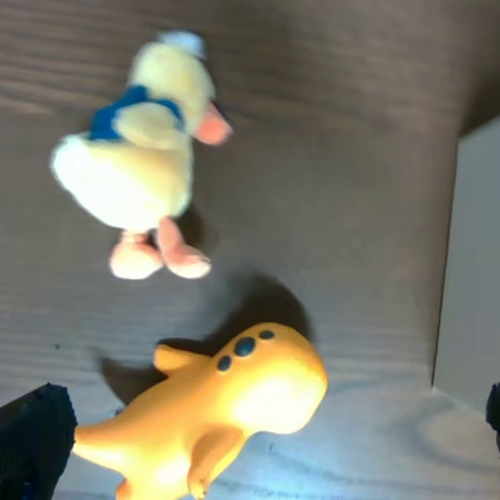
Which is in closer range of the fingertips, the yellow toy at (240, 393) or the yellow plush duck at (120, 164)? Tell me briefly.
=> It would be the yellow toy.
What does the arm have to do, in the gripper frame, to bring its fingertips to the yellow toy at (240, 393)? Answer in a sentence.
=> It's 0.021 m to the left, 0.110 m down and 0.120 m forward.
